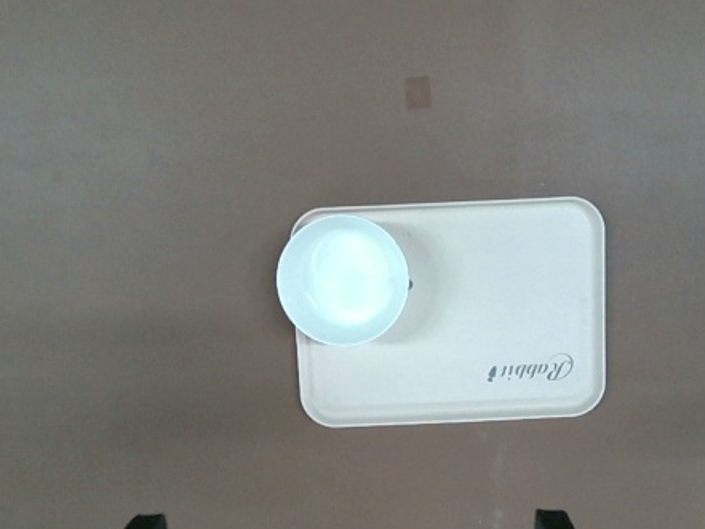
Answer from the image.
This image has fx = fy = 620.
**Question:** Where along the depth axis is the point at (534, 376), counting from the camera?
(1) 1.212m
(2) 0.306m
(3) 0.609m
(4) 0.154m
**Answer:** 3

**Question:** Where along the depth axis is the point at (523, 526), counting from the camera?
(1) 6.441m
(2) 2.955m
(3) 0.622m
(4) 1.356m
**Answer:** 3

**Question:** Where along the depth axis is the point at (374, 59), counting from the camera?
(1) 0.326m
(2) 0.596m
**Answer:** 2

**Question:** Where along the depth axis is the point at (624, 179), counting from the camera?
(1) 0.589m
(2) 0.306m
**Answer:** 1

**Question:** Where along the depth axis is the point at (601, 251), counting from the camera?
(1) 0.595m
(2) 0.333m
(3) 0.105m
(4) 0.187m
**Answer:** 1

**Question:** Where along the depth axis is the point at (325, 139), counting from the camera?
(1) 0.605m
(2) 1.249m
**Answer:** 1

